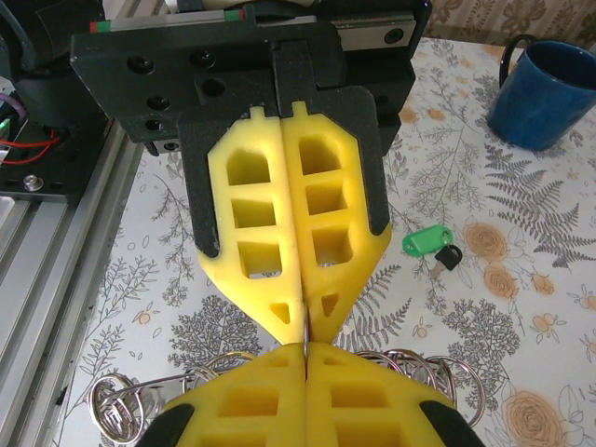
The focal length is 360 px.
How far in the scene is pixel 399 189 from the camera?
0.355 metres

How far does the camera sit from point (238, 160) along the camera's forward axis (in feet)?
0.313

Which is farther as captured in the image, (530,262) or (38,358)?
(530,262)

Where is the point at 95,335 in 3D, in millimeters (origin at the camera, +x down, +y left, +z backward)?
(77, 140, -246)

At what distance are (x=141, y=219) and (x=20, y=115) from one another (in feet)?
0.600

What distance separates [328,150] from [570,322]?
30.5cm

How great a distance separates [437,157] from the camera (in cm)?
38.7

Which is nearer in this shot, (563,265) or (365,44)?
(365,44)

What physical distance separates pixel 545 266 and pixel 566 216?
0.076m

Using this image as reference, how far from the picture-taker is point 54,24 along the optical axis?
0.254 metres

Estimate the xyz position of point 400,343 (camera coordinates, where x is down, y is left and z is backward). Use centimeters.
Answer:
(8.9, -7.4, -26.8)

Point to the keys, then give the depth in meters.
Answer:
(429, 244), 0.315 meters

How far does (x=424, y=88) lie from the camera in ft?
1.505

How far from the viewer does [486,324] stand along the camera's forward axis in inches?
11.15

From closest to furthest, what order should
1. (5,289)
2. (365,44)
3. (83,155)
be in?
(365,44) → (5,289) → (83,155)

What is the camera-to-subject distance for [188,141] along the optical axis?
0.303ft

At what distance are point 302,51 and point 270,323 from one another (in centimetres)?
7.2

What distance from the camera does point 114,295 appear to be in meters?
0.263
